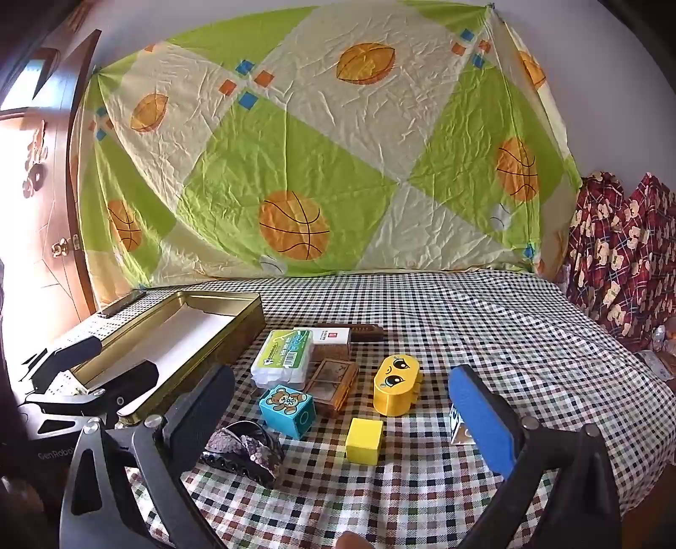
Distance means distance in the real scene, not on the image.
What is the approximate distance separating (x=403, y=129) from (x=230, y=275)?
534 millimetres

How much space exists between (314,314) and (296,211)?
23.6 centimetres

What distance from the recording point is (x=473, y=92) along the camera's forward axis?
1.351 ft

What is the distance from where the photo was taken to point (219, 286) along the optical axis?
596 mm

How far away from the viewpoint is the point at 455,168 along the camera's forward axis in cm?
48.6

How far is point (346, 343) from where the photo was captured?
300 mm

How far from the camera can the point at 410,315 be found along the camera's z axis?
405 mm

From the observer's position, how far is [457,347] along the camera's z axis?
0.313 meters

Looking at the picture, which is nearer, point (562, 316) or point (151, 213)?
point (562, 316)

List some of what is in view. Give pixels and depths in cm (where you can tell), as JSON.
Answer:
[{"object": "blue bear block", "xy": [287, 411], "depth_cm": 19.7}, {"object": "sequined dark hair clip", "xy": [244, 451], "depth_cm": 15.7}, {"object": "small yellow cube", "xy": [363, 440], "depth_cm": 16.8}, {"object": "wrinkled bedsheet", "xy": [320, 169], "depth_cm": 49.8}, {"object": "small-checked cloth", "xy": [485, 338], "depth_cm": 32.3}, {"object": "clear plastic box", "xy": [282, 358]}]

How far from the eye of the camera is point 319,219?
1.762ft

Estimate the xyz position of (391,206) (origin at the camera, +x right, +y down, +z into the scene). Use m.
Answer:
(0.108, -0.180, 0.524)

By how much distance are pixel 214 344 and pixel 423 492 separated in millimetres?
265

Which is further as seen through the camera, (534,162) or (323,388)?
(534,162)

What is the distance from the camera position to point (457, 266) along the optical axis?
563 millimetres

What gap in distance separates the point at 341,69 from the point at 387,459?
0.664 meters

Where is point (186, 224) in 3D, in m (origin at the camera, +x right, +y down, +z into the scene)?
(-0.387, -0.167, 0.555)

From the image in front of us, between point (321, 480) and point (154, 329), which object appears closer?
point (321, 480)
